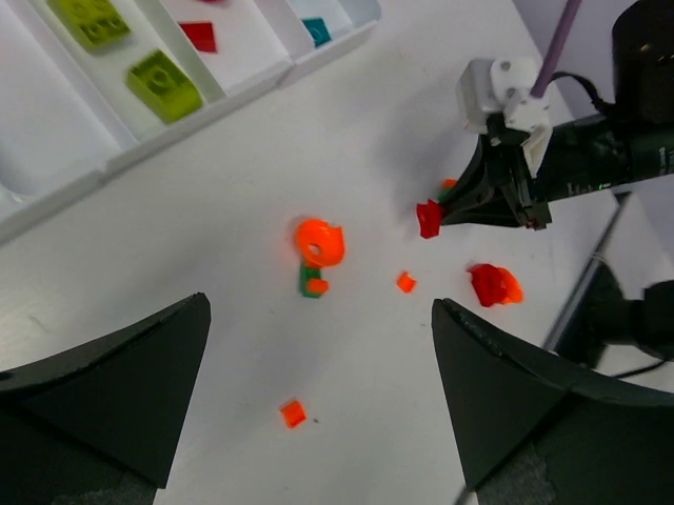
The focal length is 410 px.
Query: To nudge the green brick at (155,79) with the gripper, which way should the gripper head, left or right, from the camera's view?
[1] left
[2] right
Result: 1
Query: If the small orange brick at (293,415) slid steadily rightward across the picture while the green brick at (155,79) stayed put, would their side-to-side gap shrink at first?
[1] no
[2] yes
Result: 1
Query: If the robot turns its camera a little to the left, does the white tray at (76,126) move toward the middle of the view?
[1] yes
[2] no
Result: 1
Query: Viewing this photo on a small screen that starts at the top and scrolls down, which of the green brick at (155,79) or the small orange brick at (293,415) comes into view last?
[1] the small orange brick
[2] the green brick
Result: 1
